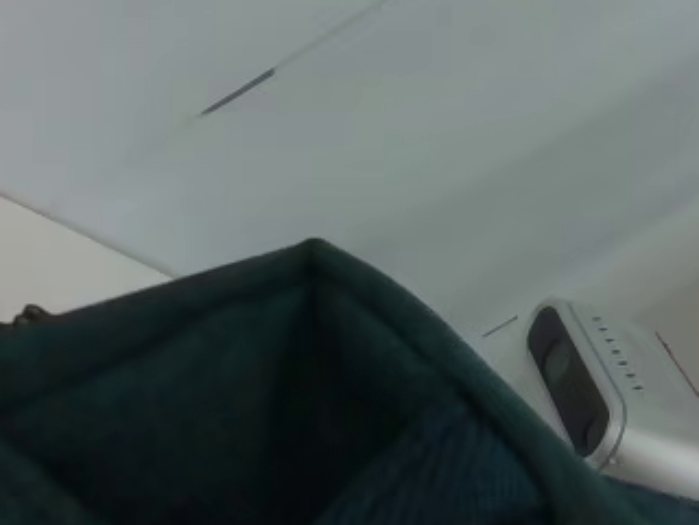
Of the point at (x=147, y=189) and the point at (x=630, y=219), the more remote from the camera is the point at (x=630, y=219).
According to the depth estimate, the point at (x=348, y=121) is 76.4 cm from the camera.
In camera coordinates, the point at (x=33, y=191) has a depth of 68.0 cm.
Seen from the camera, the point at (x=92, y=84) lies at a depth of 61.3 cm.
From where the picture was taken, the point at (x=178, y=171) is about 72.8 cm away.
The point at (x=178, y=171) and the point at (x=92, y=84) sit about 12.2 cm from each other.
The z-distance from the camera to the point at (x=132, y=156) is 69.0 cm.
